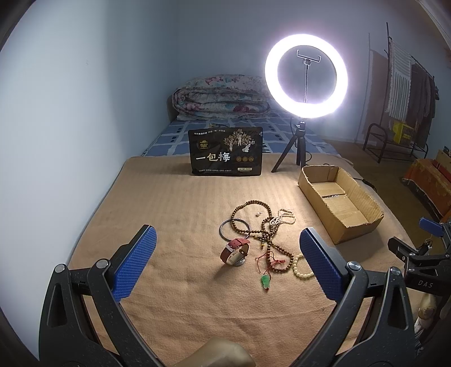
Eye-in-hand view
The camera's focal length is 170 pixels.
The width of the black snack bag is 0.158 meters.
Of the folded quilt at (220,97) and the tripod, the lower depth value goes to the tripod.
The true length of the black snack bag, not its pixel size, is 0.234 meters.
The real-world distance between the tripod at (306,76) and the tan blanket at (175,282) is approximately 0.602 meters.
